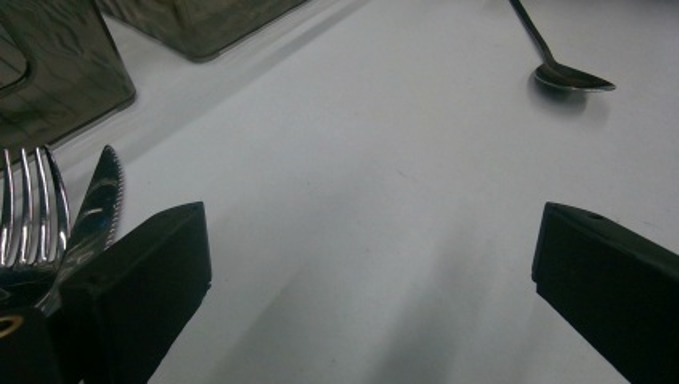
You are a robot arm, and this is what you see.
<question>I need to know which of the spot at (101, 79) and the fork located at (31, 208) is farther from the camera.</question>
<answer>spot at (101, 79)</answer>
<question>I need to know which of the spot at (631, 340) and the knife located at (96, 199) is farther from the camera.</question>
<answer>knife located at (96, 199)</answer>
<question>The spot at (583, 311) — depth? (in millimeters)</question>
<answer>73</answer>
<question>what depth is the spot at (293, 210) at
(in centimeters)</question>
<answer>14.4</answer>
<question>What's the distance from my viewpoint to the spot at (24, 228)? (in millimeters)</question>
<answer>130</answer>
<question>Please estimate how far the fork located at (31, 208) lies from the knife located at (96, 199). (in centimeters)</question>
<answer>2.4</answer>
